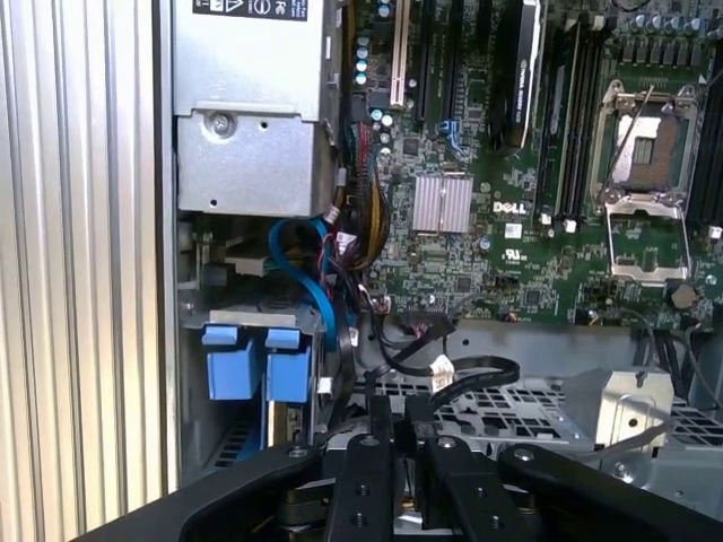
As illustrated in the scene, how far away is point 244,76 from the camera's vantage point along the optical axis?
0.647 ft

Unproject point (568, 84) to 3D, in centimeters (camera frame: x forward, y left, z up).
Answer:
(32.0, -14.9, 13.9)

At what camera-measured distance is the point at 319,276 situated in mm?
272

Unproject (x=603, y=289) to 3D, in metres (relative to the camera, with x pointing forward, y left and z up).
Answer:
(0.364, -0.198, -0.011)

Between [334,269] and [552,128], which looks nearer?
[334,269]

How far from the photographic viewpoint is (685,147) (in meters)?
0.343

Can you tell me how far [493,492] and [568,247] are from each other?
0.310m

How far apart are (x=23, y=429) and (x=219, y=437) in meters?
0.231

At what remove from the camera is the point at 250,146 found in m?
0.204

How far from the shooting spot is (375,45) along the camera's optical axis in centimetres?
32.6

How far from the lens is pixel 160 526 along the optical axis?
7.9 centimetres

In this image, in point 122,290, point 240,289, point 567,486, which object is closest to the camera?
point 567,486

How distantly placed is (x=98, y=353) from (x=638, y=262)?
466mm

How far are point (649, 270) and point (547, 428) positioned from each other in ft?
0.478

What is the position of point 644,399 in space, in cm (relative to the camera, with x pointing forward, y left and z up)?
(29.2, -18.7, -8.2)

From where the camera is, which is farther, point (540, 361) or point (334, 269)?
point (540, 361)

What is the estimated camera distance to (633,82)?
33.4 centimetres

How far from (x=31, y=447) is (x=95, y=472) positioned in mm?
61

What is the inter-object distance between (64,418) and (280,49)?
0.386 metres

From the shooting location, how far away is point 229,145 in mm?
204

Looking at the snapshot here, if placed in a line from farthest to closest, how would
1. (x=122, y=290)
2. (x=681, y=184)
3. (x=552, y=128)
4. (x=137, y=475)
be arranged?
(x=137, y=475) → (x=122, y=290) → (x=681, y=184) → (x=552, y=128)

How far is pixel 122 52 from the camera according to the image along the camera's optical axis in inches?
13.86

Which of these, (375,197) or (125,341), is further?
(125,341)
